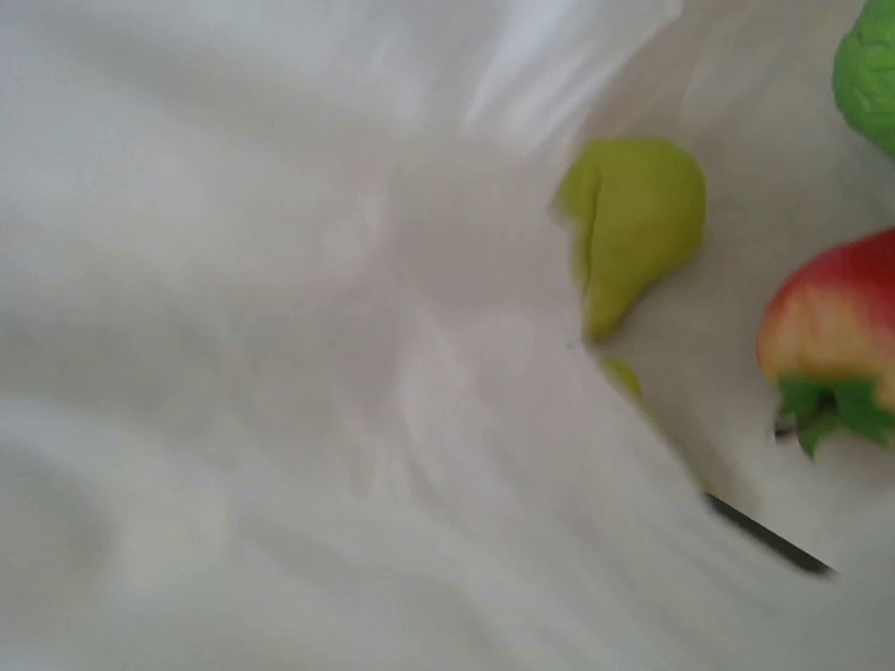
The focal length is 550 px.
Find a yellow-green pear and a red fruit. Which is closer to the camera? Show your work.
Yellow-green pear: pixel (636, 224), depth ≈ 20.9 cm
Red fruit: pixel (839, 329), depth ≈ 16.1 cm
Comparison: 16.1 < 20.9
Answer: red fruit
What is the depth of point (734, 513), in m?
0.195
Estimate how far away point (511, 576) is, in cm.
24.2
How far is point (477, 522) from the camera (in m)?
0.257
